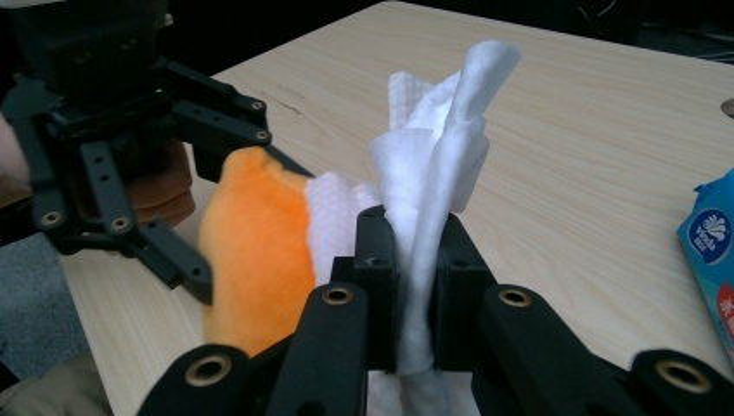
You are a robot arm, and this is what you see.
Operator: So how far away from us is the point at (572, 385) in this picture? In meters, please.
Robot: roughly 0.048 meters
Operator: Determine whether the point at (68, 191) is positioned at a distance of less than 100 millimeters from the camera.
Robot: no
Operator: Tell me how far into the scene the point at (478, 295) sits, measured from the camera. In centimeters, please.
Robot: roughly 7.4 centimeters
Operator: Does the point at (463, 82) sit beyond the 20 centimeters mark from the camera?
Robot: no
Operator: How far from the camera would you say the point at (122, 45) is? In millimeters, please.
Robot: roughly 158 millimeters
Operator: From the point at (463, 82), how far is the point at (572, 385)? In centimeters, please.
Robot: roughly 7.0 centimeters
